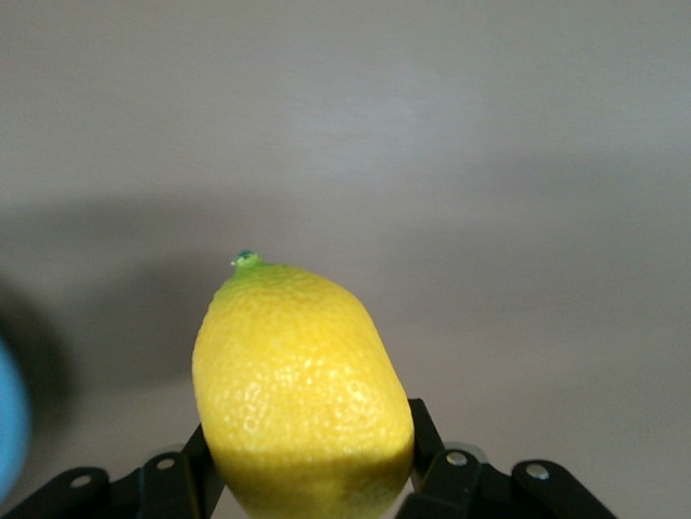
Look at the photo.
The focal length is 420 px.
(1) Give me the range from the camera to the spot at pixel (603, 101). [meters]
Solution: Approximately 0.303 m.
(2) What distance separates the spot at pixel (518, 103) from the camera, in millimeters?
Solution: The depth is 289 mm.
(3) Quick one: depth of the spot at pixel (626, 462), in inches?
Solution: 15.1 in from the camera.
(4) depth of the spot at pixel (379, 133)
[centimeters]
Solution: Approximately 27.3 cm.
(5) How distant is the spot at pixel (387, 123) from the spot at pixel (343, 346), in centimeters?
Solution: About 19.6 cm, straight-line.
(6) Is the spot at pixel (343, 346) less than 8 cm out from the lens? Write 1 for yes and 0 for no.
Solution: 0
